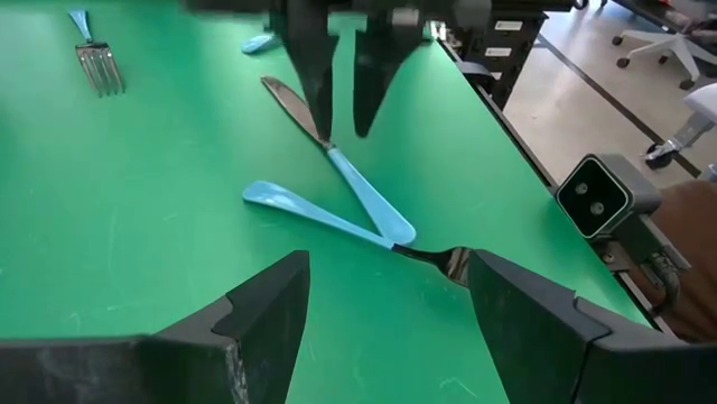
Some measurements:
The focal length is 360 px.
The actual distance between the spot at (31, 152) and the spot at (614, 220) is close to 15.7 inches.
Of the spot at (624, 107) and the spot at (614, 220), the one sitting further away is the spot at (624, 107).
When the spot at (389, 107) and the spot at (12, 187) are compared by distance to the camera, the closer is the spot at (12, 187).
From the viewpoint of this photo, the spot at (2, 190) is 9.3 inches away.
The scene depth at the spot at (31, 152) is 10.3 inches.
The spot at (633, 273) lies at roughly 8.9 inches from the camera.
